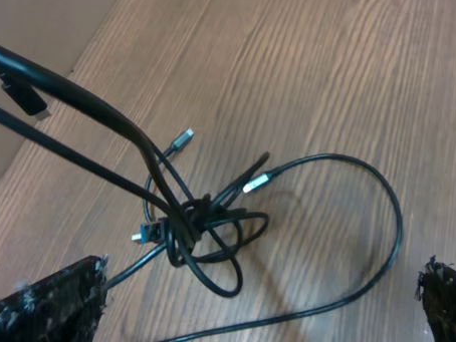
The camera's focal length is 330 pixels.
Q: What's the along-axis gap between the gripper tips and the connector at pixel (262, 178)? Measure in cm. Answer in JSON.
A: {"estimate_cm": 22.4}
